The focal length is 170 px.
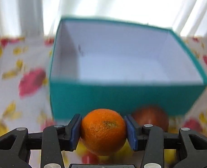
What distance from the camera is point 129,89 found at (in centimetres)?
25.4

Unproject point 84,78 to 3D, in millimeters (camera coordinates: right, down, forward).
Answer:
(-43, -12, 387)

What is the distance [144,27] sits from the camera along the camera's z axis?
0.41 meters

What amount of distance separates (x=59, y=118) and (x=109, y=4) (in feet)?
1.21

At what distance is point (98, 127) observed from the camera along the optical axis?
112 mm

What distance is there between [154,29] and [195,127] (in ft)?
0.87

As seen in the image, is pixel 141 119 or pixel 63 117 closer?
pixel 141 119

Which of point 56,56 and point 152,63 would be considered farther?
point 152,63

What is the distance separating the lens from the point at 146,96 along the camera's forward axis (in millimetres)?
272

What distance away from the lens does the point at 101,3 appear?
1.540 ft

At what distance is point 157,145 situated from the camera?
80mm

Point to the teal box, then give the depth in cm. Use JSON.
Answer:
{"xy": [124, 96], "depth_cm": 26.6}

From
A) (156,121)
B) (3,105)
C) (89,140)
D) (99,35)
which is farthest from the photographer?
(99,35)

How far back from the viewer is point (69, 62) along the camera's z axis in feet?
1.38

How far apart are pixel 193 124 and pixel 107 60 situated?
27.3cm

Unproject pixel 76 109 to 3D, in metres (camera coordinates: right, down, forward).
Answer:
(-0.045, 0.043, 0.280)

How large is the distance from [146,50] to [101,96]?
0.870 ft

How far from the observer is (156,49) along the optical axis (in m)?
0.46
